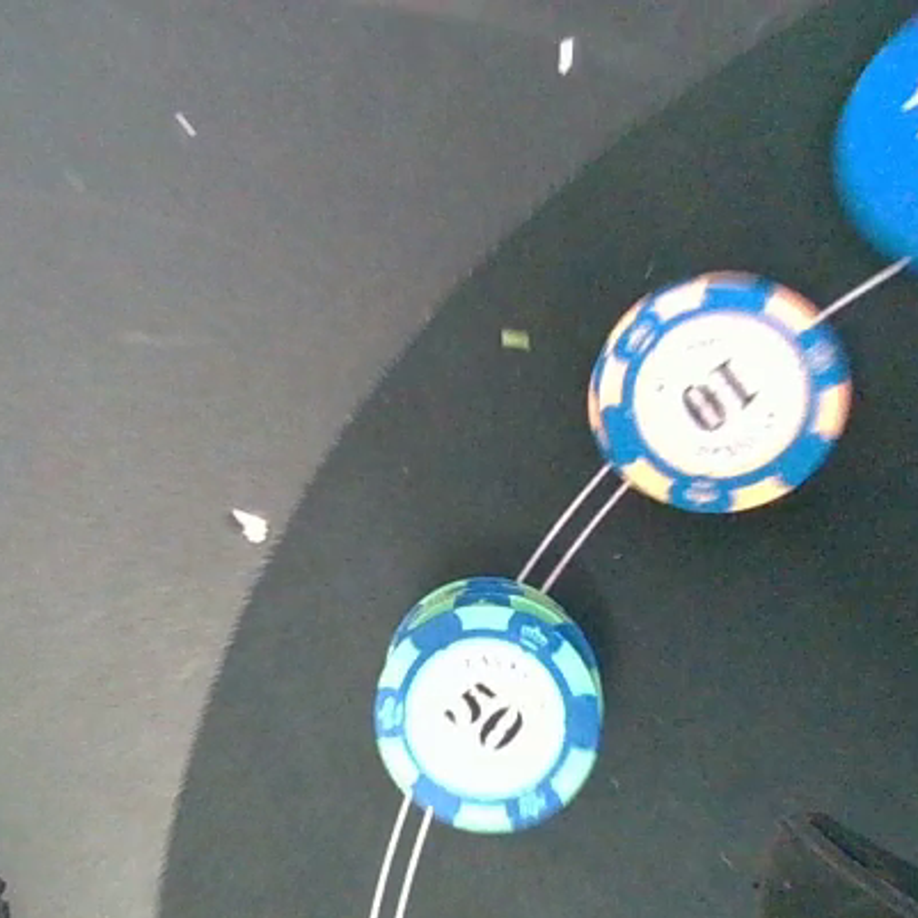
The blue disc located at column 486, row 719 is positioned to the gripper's right.
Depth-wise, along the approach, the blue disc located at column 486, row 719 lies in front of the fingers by 58mm.
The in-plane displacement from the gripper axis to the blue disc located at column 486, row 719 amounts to 20mm right and 24mm down.
